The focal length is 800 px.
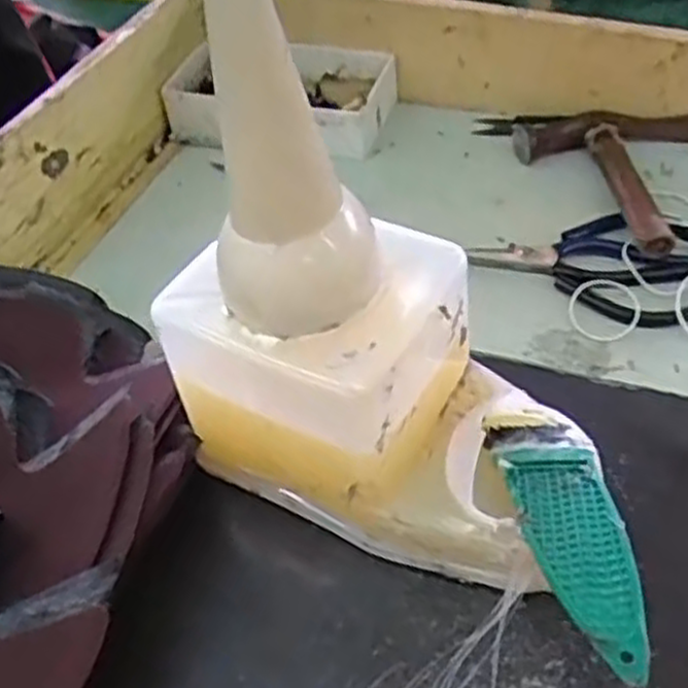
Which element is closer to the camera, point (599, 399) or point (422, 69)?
point (599, 399)

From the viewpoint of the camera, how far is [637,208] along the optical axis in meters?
0.549

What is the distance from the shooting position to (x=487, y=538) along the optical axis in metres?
0.358

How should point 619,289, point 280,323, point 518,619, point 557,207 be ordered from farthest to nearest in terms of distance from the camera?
point 557,207
point 619,289
point 518,619
point 280,323

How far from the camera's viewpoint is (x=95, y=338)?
0.466 meters

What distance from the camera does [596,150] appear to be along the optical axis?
24.11 inches

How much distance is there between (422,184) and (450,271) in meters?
0.336

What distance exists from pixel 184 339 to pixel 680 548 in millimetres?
255

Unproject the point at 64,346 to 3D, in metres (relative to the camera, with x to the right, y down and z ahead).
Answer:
(-0.158, 0.001, 0.456)

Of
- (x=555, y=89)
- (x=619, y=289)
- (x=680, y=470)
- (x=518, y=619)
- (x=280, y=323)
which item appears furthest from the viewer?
(x=555, y=89)

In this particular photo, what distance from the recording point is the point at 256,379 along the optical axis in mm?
342

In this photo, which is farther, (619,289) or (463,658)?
(619,289)

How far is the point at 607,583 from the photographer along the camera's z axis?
1.011ft

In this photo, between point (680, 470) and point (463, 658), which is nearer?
point (463, 658)

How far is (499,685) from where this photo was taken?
1.160ft

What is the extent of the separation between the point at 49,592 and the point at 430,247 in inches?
8.89

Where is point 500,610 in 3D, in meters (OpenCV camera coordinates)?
(0.072, 0.122, 0.370)

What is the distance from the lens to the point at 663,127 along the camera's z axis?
623 millimetres

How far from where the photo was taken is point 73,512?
0.376 metres

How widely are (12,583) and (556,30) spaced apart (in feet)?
1.728

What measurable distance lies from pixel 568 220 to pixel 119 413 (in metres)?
0.356

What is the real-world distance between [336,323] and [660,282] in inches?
11.53

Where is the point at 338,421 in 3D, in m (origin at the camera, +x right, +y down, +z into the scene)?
(-0.002, 0.032, 0.331)
